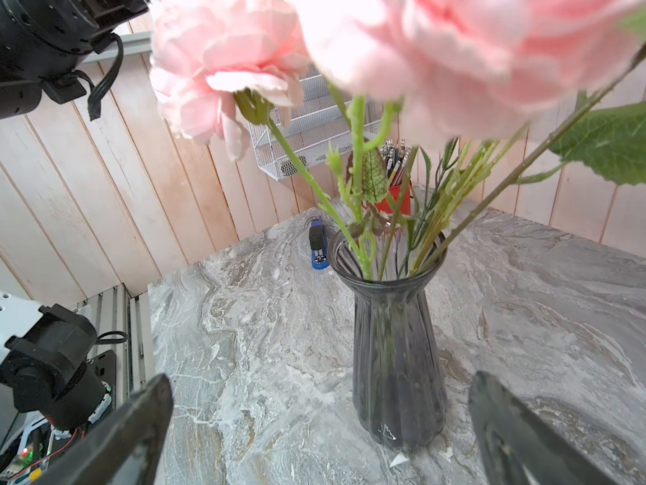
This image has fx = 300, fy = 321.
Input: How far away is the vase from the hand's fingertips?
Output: 23.0 centimetres
